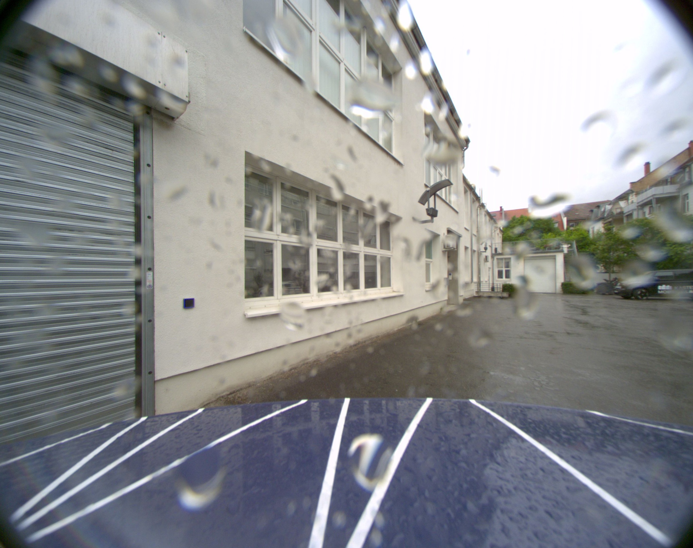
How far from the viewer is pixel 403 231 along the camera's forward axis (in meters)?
6.90

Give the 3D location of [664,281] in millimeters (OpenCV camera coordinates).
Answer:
(19655, 295, 15105)

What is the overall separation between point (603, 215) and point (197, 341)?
196 feet

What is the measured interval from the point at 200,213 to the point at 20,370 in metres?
1.83

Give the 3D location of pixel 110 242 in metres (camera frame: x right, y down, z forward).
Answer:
(-2.07, -0.29, 2.12)

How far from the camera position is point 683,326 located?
7874 millimetres

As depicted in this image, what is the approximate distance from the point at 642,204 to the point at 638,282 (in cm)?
2690

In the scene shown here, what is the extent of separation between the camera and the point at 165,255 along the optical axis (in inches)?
97.5

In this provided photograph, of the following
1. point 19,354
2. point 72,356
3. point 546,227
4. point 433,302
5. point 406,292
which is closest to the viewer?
point 19,354

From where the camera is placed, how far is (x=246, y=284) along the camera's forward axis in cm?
1008

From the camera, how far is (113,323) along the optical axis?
84.1 inches

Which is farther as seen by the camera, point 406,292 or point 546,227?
point 546,227

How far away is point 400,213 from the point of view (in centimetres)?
674

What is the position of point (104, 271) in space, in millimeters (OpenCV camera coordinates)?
(-2097, -46, 2096)

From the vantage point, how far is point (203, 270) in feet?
9.03

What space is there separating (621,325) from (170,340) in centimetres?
1231

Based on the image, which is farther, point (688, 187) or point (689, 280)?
point (688, 187)

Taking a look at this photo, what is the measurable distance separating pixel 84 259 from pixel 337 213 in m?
3.82

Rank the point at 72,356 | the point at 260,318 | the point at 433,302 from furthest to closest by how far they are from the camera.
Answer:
the point at 433,302 → the point at 260,318 → the point at 72,356

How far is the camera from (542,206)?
61.3m

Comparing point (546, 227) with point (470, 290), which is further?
point (546, 227)

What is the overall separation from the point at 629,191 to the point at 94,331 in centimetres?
5870

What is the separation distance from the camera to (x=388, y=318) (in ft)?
20.4
